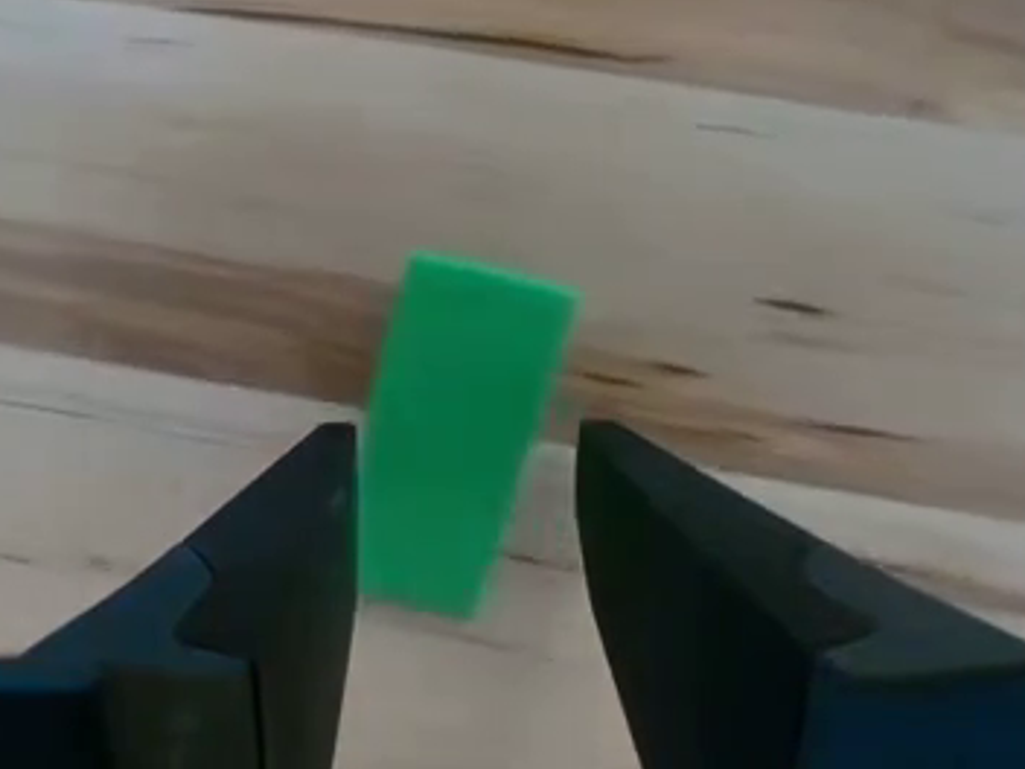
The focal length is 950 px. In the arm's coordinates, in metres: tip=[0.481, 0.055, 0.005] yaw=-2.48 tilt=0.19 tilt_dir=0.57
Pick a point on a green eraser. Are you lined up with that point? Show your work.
Green eraser: at (476, 336)
Spot straight below the gripper: (485, 442)
Error right in the image ~ -0.002 m
Error up in the image ~ 0.013 m
Image right, in the arm's axes = (cos(yaw), sin(yaw)) = (cos(-2.48), sin(-2.48)) = (-0.789, -0.614)
Image up, in the arm's axes = (-sin(yaw), cos(yaw)) = (0.614, -0.789)
Move = error right * image right + error up * image up = -0.002 * (-0.789, -0.614) + 0.013 * (0.614, -0.789) = (0.010, -0.009) m
New position = tip + move = (0.481, 0.055) + (0.010, -0.009) = (0.491, 0.046) m
Length of the move = sqrt(0.010**2 + (-0.009)**2) = 0.013 m
Lined up (within 0.02 m)? 0.013 < 0.02, so yes
